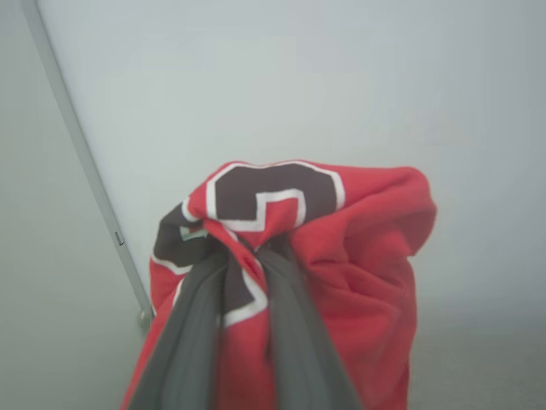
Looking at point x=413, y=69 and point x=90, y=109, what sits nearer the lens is point x=413, y=69.
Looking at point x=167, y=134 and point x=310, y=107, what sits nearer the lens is point x=310, y=107.
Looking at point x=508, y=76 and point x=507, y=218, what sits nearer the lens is point x=508, y=76.
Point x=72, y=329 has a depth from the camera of 50.0 cm.
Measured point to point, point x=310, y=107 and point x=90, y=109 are 47.1 cm apart.
